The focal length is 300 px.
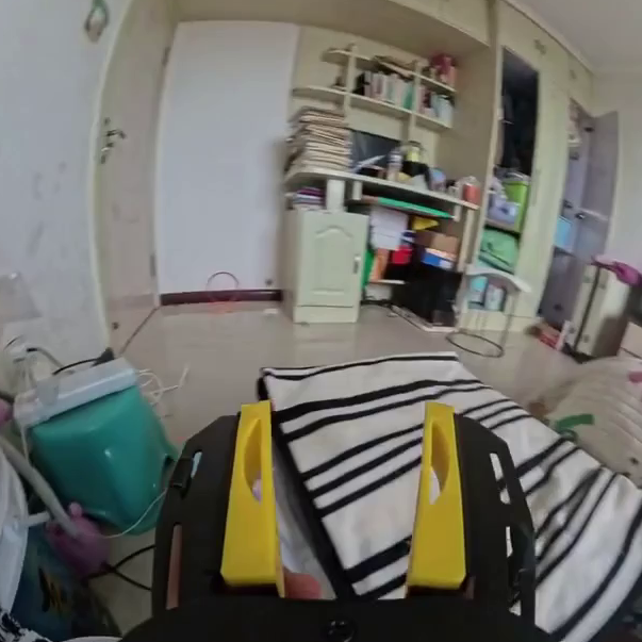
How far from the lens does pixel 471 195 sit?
2.887 metres

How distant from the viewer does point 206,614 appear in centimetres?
3.7

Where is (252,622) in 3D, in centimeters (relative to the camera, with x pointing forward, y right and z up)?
(3.6, -1.5, -5.4)

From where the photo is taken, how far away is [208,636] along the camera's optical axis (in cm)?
3.2

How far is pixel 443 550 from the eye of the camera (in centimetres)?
5.2

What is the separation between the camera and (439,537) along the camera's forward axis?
0.056 meters

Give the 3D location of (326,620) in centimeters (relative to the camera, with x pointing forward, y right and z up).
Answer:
(3.6, 0.0, -5.3)

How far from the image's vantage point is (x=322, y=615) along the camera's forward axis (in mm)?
37

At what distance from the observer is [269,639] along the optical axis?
3.2 centimetres

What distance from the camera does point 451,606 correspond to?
35mm

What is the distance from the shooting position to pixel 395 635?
1.24 inches
